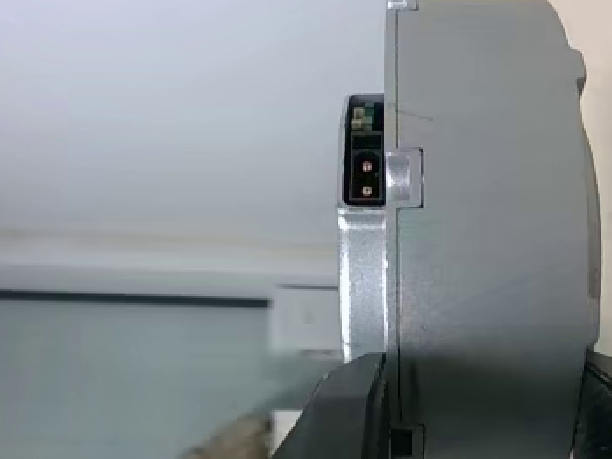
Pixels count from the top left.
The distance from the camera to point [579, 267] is 9 cm.
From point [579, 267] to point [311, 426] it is 4 cm.
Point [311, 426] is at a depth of 8 cm.
